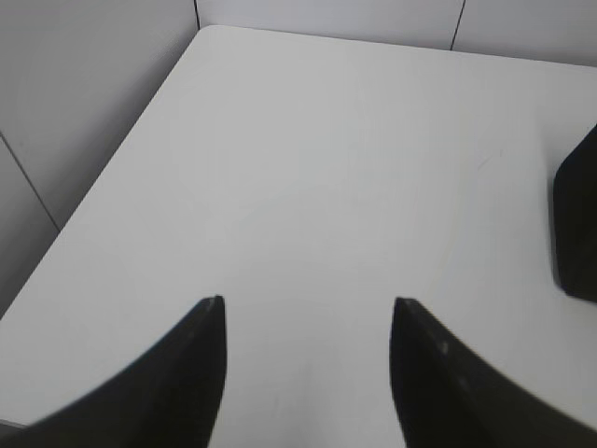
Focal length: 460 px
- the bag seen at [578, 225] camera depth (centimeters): 40.7
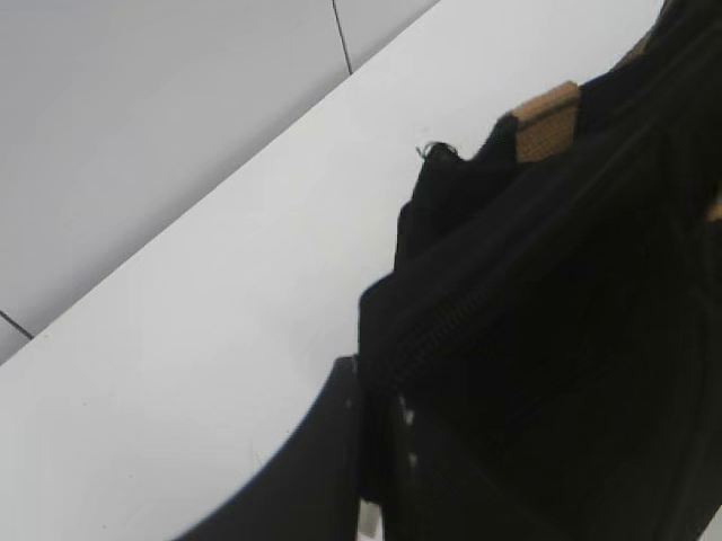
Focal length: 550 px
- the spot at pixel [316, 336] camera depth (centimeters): 36.9
